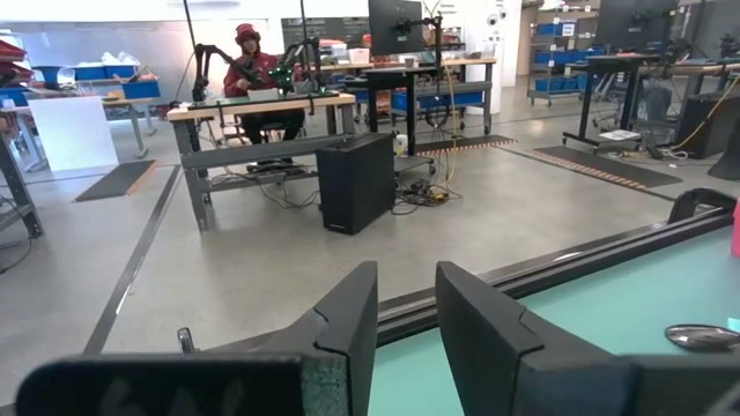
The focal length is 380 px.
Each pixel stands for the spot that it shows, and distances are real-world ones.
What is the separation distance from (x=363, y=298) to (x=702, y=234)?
59.7 centimetres

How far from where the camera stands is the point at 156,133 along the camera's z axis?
5.347 metres

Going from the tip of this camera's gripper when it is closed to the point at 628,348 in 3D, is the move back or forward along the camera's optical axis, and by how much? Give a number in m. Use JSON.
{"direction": "forward", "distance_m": 0.207}

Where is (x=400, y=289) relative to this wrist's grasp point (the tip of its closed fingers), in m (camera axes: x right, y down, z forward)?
(0.129, 0.378, 1.807)

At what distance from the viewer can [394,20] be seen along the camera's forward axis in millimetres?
3070

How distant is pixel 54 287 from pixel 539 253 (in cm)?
275.7

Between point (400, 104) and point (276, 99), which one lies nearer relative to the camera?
point (276, 99)

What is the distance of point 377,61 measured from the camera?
3.426 metres

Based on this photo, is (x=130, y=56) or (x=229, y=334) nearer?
(x=229, y=334)

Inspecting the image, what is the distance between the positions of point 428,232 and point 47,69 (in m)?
4.487

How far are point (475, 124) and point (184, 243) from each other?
409.2 centimetres

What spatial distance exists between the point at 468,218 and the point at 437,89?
1.468m

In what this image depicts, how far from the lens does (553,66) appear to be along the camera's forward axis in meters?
5.262

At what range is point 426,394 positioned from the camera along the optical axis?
11.23 inches

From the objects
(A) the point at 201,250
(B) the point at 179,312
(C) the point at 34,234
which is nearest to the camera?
(B) the point at 179,312

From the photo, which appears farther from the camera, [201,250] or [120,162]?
[120,162]

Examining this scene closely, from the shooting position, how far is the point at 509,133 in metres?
4.959

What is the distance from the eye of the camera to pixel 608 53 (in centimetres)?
395.0

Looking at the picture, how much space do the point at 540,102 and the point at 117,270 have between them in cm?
601.8

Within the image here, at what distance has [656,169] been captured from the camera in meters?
3.375

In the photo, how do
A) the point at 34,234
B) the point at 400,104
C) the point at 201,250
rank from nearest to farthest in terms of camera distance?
1. the point at 201,250
2. the point at 34,234
3. the point at 400,104

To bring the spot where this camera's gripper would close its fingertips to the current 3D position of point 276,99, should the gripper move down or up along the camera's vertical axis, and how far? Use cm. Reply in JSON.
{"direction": "up", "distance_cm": 69.7}

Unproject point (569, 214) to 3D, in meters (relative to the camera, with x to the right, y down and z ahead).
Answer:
(1.389, 0.019, 2.638)

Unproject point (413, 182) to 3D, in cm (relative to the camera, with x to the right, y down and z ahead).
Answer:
(37.6, -28.0, 353.0)

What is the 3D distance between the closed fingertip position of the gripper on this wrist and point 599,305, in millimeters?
346

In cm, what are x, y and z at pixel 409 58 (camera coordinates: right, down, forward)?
(33.3, -139.8, 340.2)

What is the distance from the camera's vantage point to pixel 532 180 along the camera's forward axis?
332.9 centimetres
